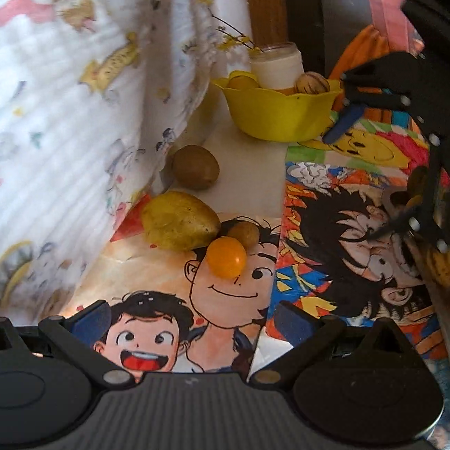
Query: If a flash went off at the camera, which object would its light reach last, the brown kiwi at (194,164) or the small round orange fruit at (225,257)?
Result: the brown kiwi
Query: Suppose you skip the small round orange fruit at (225,257) except when it is nearer the camera than the brown kiwi. Do you skip the small round orange fruit at (225,257)?
Result: no
